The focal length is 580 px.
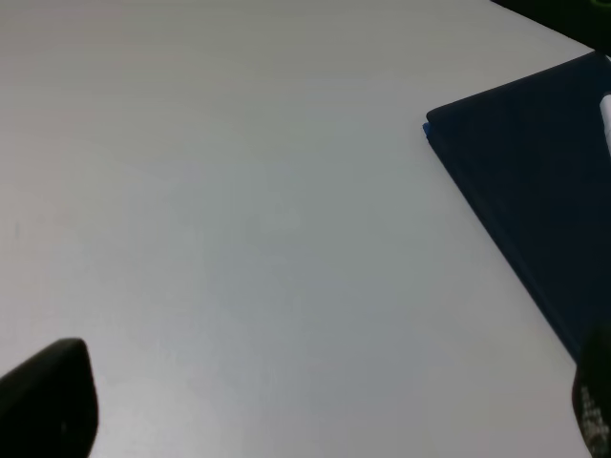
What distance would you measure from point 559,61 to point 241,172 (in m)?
0.28

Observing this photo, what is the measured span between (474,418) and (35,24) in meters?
0.51

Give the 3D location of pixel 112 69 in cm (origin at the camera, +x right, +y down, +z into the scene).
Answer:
(-16.8, -13.7, 51.2)

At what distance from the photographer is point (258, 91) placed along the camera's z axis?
48.9 centimetres

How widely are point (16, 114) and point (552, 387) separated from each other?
0.45 metres

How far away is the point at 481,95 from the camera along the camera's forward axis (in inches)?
17.80

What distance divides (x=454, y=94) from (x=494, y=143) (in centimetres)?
6.6

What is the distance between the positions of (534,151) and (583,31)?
0.480ft

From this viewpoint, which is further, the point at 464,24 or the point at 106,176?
the point at 464,24

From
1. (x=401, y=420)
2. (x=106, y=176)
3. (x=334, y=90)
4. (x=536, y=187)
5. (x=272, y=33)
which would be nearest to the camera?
(x=401, y=420)

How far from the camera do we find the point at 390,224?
0.41 metres

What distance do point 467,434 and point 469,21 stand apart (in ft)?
1.17

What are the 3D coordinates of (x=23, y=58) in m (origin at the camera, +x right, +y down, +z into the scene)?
(-0.252, -0.150, 0.525)

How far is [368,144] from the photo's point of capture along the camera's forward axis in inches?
17.81

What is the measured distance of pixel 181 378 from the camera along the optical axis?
362 mm

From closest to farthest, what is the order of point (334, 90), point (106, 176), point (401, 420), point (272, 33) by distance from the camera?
1. point (401, 420)
2. point (106, 176)
3. point (334, 90)
4. point (272, 33)

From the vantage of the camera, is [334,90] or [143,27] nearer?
[334,90]

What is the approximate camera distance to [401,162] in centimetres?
44.1

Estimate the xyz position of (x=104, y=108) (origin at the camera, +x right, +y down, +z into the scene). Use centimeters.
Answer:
(-16.6, -9.8, 48.7)

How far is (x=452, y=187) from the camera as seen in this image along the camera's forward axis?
0.43m

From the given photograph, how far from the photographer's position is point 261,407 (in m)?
0.35

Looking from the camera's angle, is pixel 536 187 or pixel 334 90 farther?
pixel 334 90

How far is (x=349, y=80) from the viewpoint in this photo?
1.605 ft
